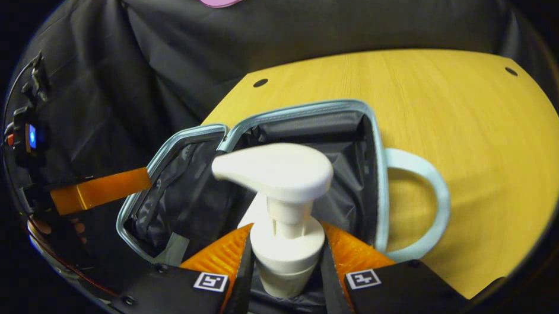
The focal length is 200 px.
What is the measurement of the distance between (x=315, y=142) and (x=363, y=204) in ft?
0.448

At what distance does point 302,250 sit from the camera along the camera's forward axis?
0.328ft

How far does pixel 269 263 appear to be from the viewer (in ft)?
0.334

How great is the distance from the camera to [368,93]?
1.219 ft

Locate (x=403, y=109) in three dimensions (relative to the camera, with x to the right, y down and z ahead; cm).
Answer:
(24.3, -10.1, 30.2)

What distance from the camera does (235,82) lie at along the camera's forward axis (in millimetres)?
727

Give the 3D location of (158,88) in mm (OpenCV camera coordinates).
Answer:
(-590, -362, 719)

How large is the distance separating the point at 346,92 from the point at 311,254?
407mm

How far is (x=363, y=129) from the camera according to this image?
0.815ft

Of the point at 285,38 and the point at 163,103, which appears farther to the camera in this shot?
the point at 163,103

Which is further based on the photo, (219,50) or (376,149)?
(219,50)

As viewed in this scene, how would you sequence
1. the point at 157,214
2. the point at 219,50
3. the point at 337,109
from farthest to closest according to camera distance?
1. the point at 219,50
2. the point at 157,214
3. the point at 337,109

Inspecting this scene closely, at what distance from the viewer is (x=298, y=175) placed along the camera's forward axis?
0.081 m

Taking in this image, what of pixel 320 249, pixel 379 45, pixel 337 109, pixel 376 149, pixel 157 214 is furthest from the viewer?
pixel 379 45

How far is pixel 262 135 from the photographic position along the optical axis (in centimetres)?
32.5

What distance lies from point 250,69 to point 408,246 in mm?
761

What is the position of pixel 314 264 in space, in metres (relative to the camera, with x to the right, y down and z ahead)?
(0.023, 0.084, 0.109)

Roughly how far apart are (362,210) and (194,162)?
31.7 cm

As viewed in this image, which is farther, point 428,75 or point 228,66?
point 228,66

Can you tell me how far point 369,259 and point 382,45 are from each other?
67.1 cm

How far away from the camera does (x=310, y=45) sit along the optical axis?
52.7 cm

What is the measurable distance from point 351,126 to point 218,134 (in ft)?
0.783

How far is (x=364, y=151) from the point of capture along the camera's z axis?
0.789 ft
